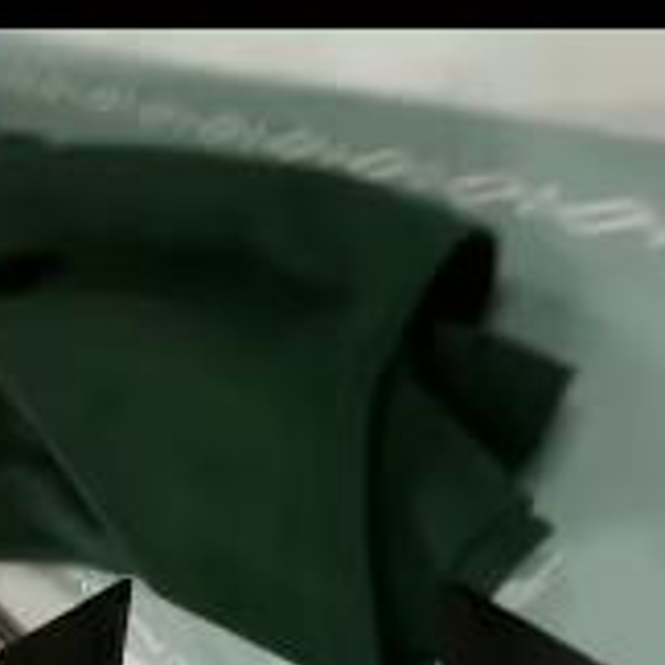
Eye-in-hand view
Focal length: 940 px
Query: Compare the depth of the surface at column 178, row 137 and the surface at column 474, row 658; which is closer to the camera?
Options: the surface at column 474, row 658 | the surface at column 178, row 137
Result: the surface at column 474, row 658
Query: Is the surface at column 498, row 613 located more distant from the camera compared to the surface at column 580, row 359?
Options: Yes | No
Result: No
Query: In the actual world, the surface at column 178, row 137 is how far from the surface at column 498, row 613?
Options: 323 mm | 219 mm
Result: 219 mm
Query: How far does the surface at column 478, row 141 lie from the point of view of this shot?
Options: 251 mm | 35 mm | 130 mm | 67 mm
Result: 251 mm
